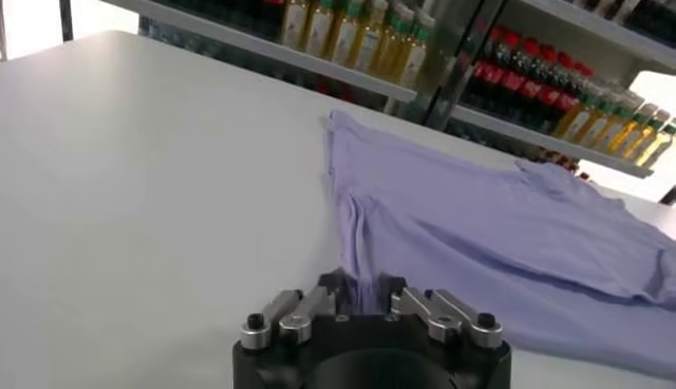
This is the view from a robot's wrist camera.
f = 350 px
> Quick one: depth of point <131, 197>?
Around 23.0 cm
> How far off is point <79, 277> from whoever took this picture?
Around 17.7 cm
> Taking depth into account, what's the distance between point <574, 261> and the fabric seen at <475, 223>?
Around 10.6 cm
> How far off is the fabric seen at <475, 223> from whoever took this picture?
Around 35.9 cm
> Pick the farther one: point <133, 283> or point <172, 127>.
Point <172, 127>
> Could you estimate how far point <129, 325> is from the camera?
Around 16.7 cm
